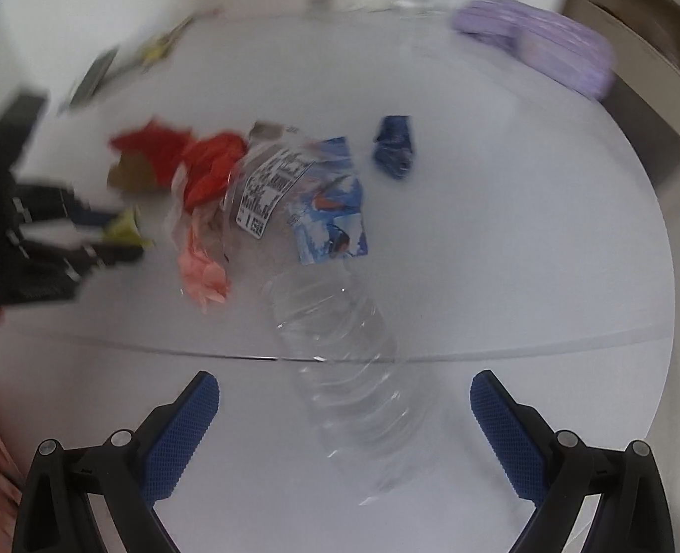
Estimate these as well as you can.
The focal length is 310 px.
Kindly provide the distance between the blue wrapper at (394, 147) and point (355, 192).
A) 1.2 cm
B) 2.2 cm
C) 4.1 cm
D) 7.7 cm
Answer: D
Which is more close to camera, point (405, 454) or point (344, 165)?
A) point (405, 454)
B) point (344, 165)
Answer: A
Judging by depth only, is the blue wrapper at (394, 147) nearer to the viewer than point (285, 494)?
A) Yes
B) No
Answer: B
Tell which is farther away: point (234, 403) or point (96, 165).
A) point (96, 165)
B) point (234, 403)
Answer: A
